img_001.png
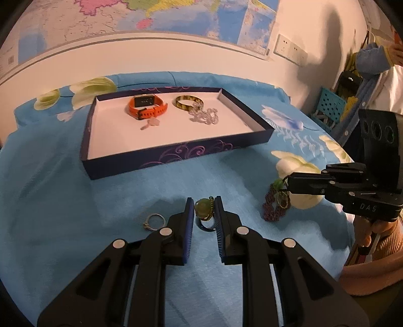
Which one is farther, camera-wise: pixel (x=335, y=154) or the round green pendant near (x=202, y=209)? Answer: pixel (x=335, y=154)
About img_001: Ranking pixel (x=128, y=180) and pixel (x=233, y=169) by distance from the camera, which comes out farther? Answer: pixel (x=233, y=169)
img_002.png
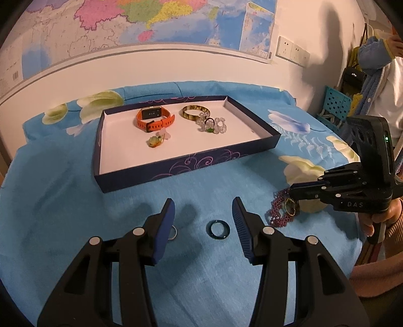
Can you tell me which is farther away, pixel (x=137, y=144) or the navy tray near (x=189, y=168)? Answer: pixel (x=137, y=144)
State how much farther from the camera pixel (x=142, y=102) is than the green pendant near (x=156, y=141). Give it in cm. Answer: 5.8 centimeters
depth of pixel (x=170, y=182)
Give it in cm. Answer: 18.7 centimeters
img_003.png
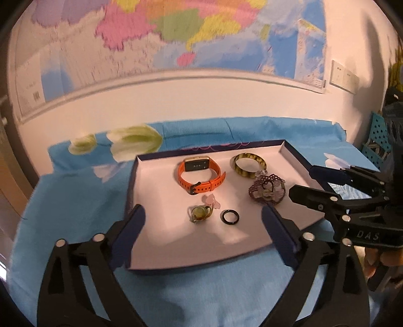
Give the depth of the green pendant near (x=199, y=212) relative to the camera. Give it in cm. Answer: 18.4 centimeters
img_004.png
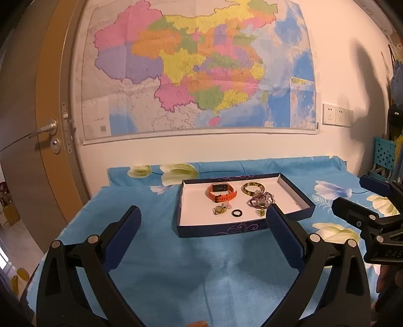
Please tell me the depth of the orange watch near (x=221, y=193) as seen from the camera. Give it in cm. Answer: 39.8 centimeters
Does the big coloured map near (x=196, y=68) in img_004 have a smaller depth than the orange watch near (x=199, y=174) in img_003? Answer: no
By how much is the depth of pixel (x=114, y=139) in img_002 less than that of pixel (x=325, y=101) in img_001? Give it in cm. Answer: 48.3 centimeters
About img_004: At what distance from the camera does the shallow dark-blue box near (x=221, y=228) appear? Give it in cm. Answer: 25.7 centimeters
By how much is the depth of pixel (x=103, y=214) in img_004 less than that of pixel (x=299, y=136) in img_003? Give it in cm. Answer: 7.8 centimeters
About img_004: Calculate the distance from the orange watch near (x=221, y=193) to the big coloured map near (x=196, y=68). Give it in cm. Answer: 37.7 centimeters
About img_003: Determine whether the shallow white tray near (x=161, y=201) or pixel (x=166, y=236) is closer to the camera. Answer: pixel (x=166, y=236)
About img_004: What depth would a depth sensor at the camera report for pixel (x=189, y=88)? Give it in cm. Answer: 43.3 centimeters
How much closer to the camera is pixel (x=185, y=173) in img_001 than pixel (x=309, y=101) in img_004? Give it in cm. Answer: 26.5 centimeters
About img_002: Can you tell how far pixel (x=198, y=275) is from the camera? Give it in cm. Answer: 11.1 centimeters
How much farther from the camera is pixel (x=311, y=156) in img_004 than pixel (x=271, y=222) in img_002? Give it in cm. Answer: 36.1 centimeters
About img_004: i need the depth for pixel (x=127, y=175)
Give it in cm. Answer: 48.9 centimeters
